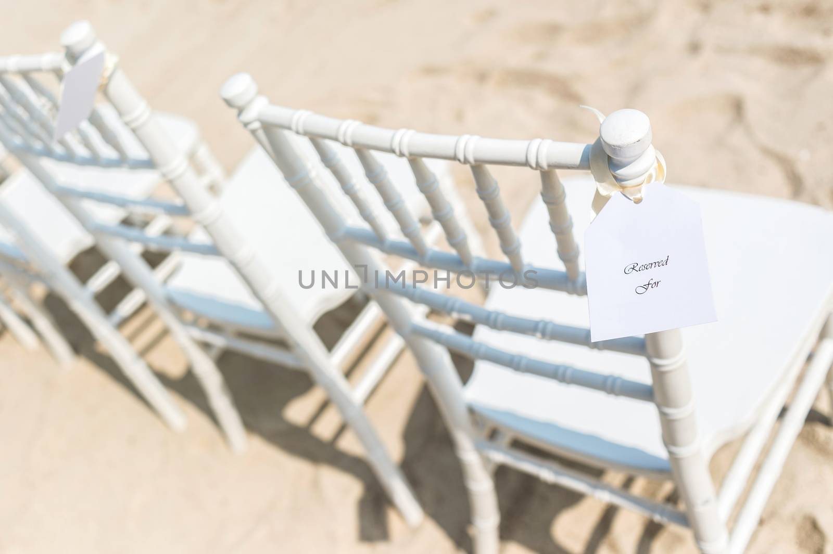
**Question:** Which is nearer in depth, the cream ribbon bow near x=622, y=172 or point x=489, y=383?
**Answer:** Pretty sure it's the cream ribbon bow near x=622, y=172.

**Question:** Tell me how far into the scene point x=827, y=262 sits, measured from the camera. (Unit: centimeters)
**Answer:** I'd say 103.5cm.

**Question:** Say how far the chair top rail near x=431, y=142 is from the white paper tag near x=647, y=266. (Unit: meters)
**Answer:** It's about 0.180m.

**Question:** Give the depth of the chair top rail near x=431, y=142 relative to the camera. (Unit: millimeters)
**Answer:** Estimated at 784mm.

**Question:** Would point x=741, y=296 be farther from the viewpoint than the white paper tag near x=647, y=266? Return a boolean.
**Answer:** True

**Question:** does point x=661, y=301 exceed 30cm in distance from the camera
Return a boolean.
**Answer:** True

